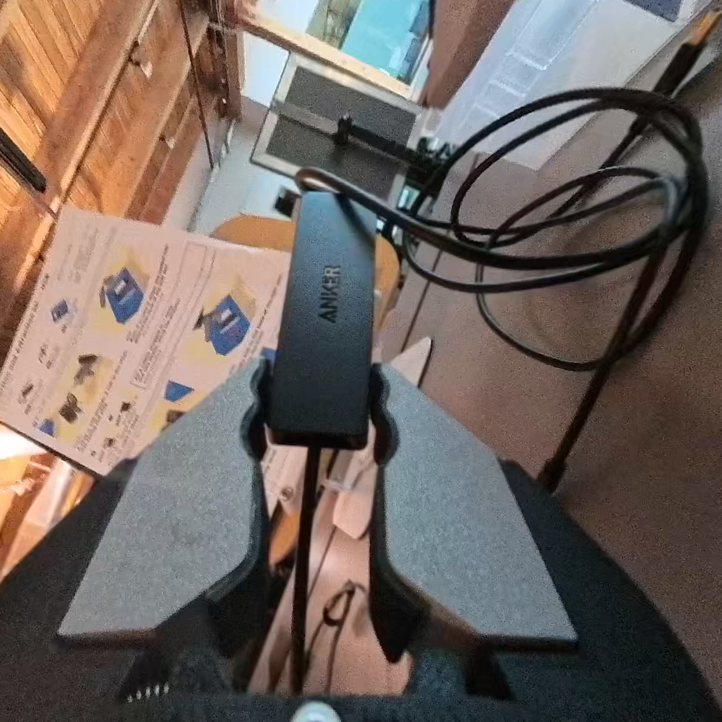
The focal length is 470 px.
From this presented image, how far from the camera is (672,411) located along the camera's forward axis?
178mm

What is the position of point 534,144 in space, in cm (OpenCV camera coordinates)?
(13.0, -16.2, 39.6)

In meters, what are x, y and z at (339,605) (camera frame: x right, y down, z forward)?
(-0.022, 0.239, 0.425)

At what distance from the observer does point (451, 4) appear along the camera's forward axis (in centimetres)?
13.4

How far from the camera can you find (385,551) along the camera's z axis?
72mm

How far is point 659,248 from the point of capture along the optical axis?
0.695ft

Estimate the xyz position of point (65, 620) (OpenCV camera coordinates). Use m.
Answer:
(-0.041, 0.036, 0.058)

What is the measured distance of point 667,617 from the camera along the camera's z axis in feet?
0.466

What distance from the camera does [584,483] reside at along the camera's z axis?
20.1 cm

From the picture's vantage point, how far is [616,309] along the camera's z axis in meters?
0.237

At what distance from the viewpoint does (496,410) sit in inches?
11.92

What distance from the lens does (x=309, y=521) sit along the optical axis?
138mm
